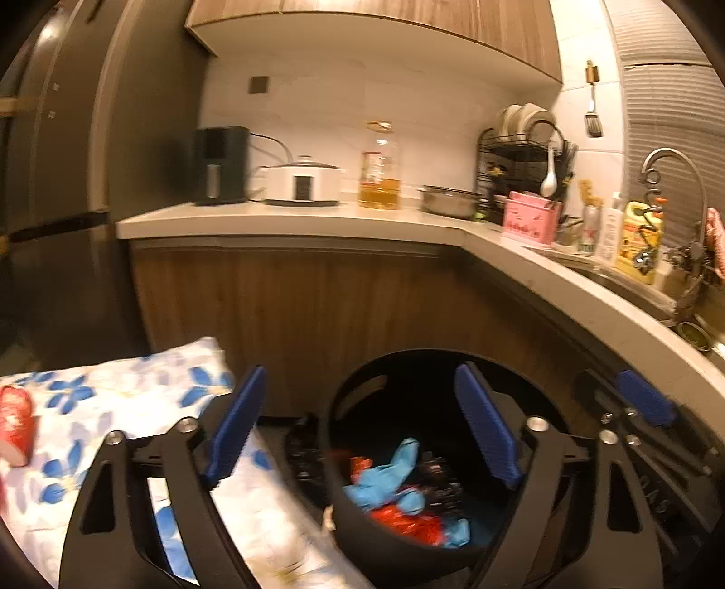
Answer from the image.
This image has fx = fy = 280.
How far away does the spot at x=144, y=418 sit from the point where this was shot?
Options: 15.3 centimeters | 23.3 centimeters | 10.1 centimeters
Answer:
23.3 centimeters
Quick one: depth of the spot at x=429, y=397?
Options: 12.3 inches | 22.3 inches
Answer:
12.3 inches
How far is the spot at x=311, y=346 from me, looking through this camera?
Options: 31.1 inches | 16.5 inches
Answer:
31.1 inches
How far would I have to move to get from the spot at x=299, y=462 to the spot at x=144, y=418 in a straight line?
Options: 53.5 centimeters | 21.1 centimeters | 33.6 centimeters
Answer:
53.5 centimeters
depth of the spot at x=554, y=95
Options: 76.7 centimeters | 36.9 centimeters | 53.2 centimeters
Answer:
76.7 centimeters
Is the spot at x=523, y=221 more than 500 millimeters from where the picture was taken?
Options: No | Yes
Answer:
Yes
